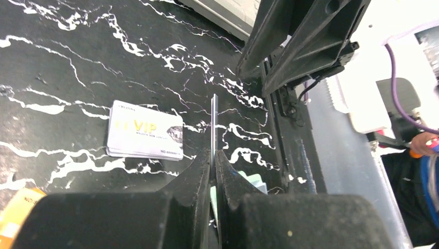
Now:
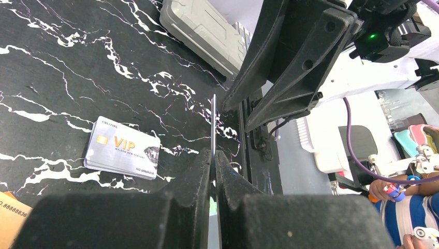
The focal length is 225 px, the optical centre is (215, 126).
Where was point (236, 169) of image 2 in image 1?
[266, 140]
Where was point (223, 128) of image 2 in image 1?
[248, 98]
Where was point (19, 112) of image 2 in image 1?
[32, 106]
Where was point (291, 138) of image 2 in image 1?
[323, 100]
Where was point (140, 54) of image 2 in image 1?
[148, 28]
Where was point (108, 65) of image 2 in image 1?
[116, 44]
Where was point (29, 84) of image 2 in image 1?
[37, 76]
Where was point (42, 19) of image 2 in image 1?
[38, 3]
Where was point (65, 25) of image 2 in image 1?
[63, 6]
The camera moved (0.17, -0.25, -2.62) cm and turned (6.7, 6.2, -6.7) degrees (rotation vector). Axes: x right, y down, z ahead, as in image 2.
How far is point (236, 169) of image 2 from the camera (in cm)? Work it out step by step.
Match in image 1: (266, 140)
Lens distortion: small
Without the rotation = (266, 140) rotated by (-6.7, -6.2, 6.7) degrees = (238, 171)
Disparity in x = 238 - 236 = 2 px, too small to triangulate
Estimated depth: about 42.9 cm
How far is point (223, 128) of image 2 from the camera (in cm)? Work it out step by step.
Match in image 1: (248, 98)
Lens distortion: small
Without the rotation = (248, 98) rotated by (-6.7, -6.2, 6.7) degrees = (225, 127)
Disparity in x = 225 - 223 = 2 px, too small to triangulate
Estimated depth: about 44.2 cm
